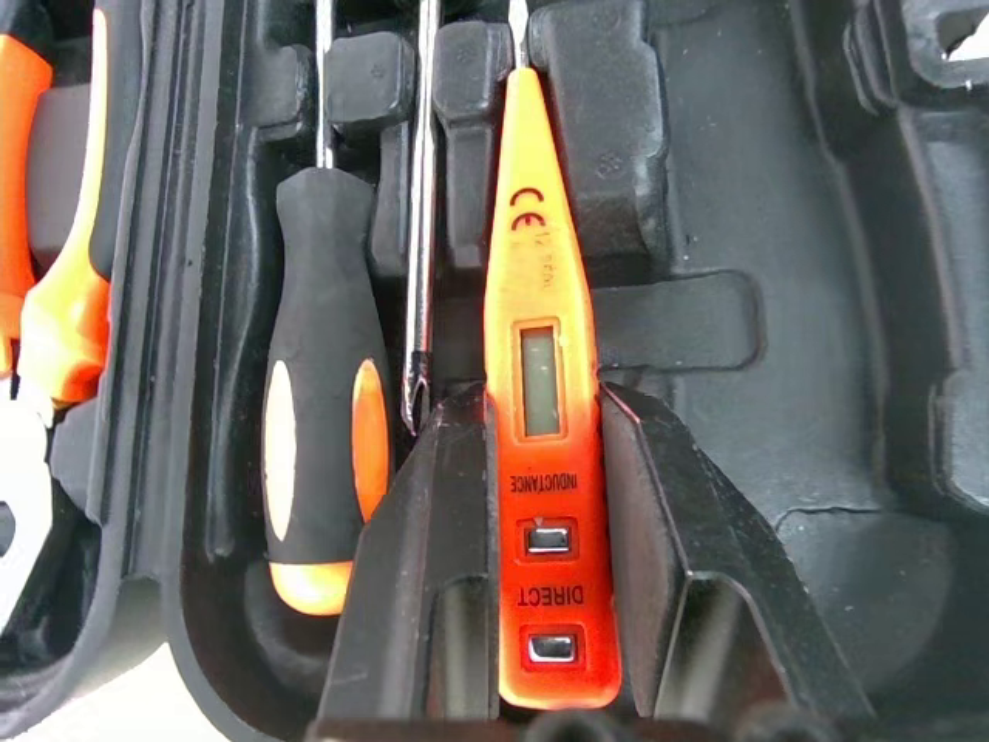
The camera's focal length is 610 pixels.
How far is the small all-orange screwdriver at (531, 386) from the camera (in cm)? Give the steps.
Real span ≈ 1.7 cm
Endpoints: (485, 389), (599, 384)
Apparent span = √((599 − 485)² + (389 − 384)²) = 114 px
Distance = focal length × real span ÷ apparent span = 610 × 1.7 ÷ 114 = 9.1 cm
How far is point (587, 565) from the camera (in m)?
0.086
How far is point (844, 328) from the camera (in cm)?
10.8
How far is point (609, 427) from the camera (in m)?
0.088
